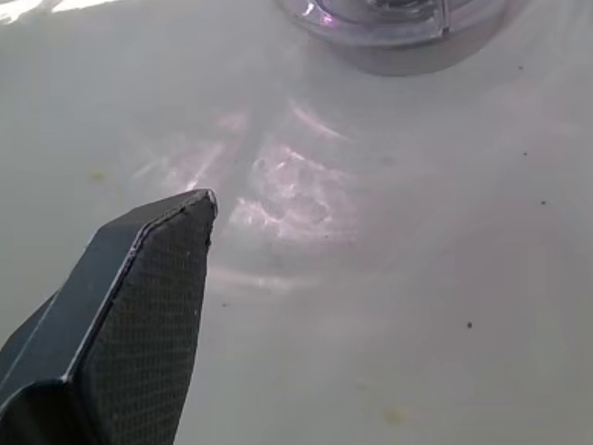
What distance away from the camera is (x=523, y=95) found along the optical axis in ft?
0.66

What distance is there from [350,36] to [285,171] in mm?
56

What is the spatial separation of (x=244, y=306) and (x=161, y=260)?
0.374ft

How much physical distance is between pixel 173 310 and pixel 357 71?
164 mm

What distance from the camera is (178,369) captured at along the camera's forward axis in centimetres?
8.5

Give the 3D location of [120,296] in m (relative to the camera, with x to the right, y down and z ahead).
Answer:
(-0.019, 0.008, 0.070)

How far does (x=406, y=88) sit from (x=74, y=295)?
0.17 meters

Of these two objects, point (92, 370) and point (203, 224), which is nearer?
point (92, 370)

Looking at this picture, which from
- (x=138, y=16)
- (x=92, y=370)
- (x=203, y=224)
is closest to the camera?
(x=92, y=370)

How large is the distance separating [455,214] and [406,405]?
0.06 metres

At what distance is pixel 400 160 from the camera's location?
20.3 centimetres

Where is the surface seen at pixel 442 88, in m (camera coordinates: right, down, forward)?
(0.052, -0.048, 0.212)

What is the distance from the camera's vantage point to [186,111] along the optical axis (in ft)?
0.80

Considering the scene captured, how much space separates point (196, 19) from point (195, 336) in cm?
20.9

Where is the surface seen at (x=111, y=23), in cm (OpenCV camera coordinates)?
(-8.7, -9.3, 28.5)

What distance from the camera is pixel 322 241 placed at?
19.7 centimetres

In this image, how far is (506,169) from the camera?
18.8 centimetres

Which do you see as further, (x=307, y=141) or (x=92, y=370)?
(x=307, y=141)

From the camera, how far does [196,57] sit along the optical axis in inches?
10.15

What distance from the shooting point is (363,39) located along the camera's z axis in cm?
21.0

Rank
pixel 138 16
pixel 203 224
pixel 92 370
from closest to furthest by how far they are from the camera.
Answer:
pixel 92 370 < pixel 203 224 < pixel 138 16

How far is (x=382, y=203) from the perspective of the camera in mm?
197

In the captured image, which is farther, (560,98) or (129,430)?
(560,98)
